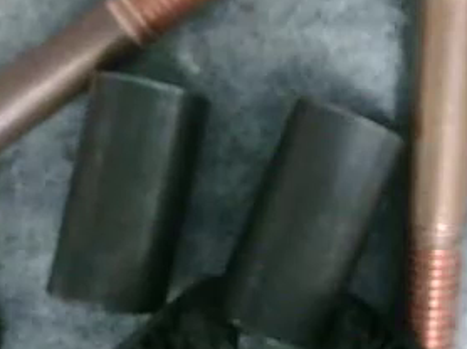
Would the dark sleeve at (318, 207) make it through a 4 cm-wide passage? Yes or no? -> Yes.
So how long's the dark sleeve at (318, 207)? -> Roughly 33 mm.
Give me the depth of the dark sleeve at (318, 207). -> Roughly 105 mm.
